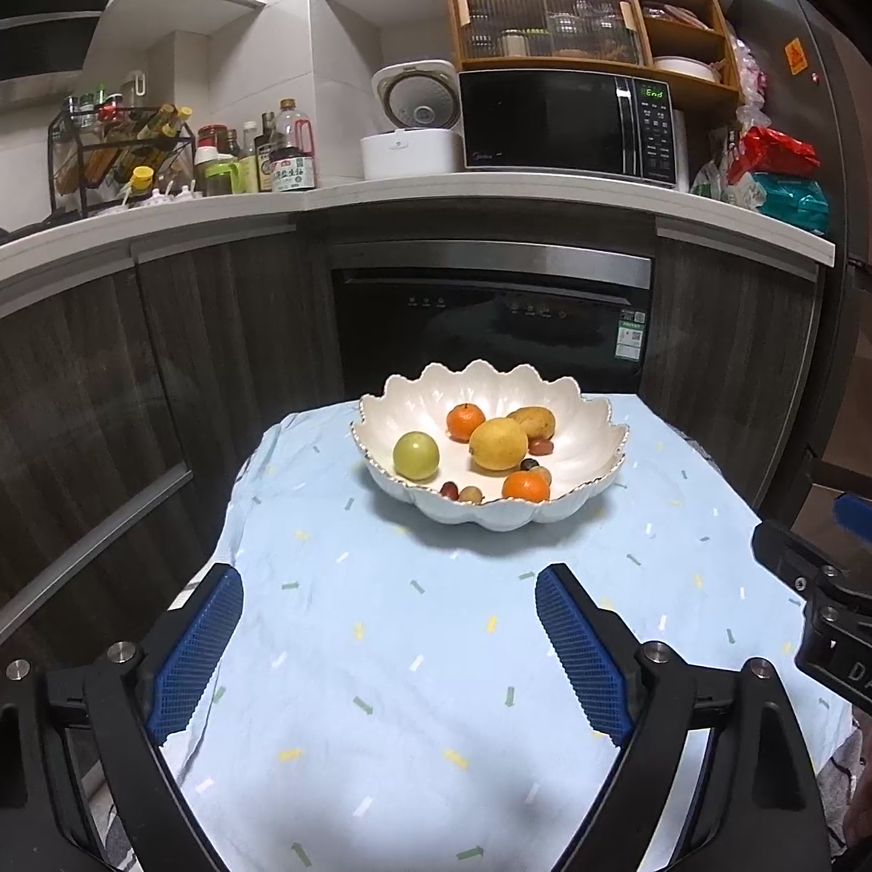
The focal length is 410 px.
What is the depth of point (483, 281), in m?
0.642
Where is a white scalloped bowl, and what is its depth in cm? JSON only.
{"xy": [585, 461], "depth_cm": 40.9}
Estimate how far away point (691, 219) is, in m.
0.403
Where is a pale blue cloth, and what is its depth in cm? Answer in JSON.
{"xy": [358, 737], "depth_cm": 20.7}
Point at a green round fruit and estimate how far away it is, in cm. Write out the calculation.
Location: (414, 452)
Edge pixels: (393, 456), (439, 456)
Size in pixels = 439 − 393 = 46 px
Real size ≈ 4.5 cm
Distance = focal length × real size / size in pixels = 410 × 4.5 / 46 = 40.1 cm
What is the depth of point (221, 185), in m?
0.718
